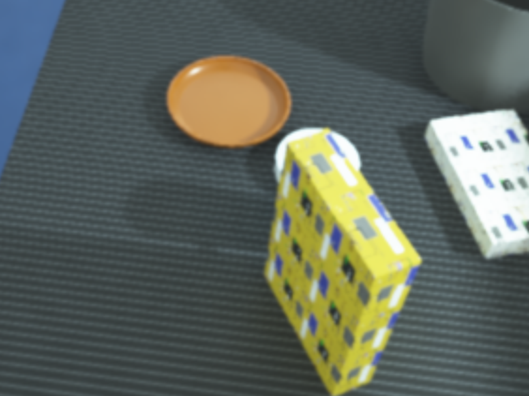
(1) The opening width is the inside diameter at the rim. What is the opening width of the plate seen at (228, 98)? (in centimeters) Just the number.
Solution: 15.8
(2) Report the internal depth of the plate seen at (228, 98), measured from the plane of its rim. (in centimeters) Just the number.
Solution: 1.5
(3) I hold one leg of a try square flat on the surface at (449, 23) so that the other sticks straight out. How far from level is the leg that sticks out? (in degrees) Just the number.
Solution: 3
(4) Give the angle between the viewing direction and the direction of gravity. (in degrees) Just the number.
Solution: 38
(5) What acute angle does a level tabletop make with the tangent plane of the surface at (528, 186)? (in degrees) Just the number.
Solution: 0
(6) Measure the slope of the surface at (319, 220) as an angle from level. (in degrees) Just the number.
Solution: 90
